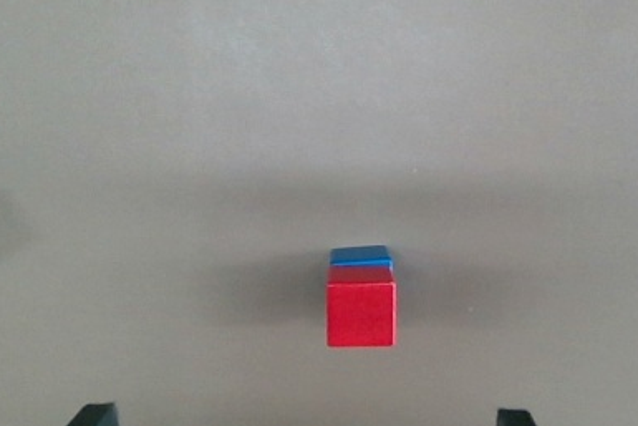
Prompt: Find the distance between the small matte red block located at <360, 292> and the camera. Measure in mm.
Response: 460mm

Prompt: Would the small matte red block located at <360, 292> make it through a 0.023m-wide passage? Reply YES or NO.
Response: NO

